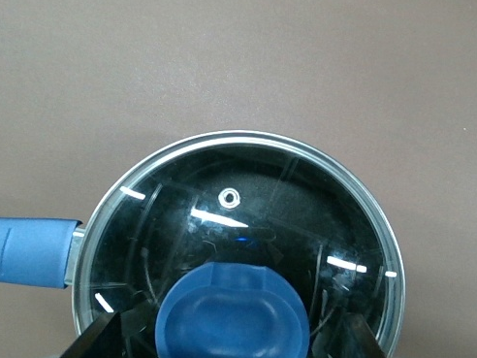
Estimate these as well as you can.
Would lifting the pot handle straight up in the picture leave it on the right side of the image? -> No
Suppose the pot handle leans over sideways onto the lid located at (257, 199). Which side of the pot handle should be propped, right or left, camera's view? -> Right
